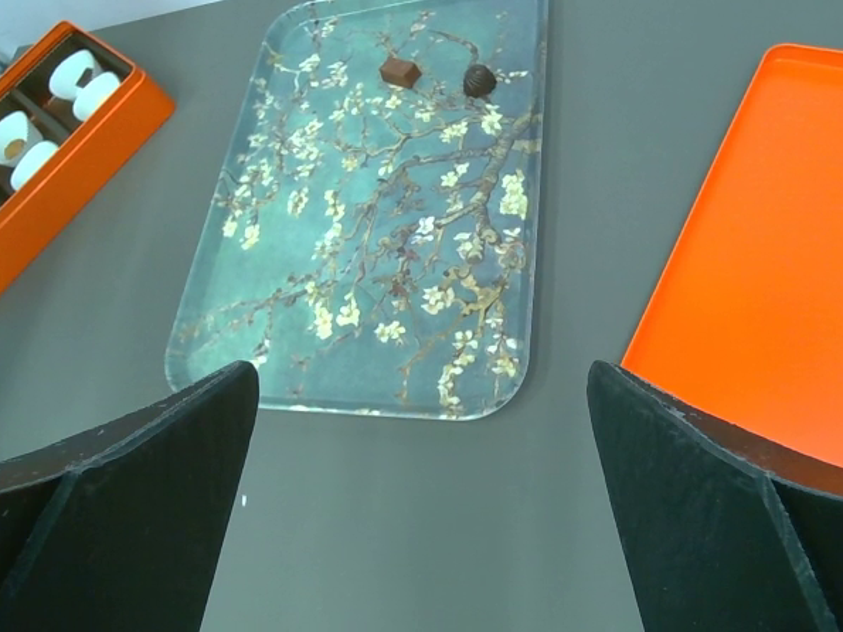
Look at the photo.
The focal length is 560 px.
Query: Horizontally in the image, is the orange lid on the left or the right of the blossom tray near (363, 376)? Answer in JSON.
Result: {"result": "right"}
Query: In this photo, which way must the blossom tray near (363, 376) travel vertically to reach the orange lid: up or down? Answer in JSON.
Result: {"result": "up"}
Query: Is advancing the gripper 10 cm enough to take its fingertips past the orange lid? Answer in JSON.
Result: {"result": false}
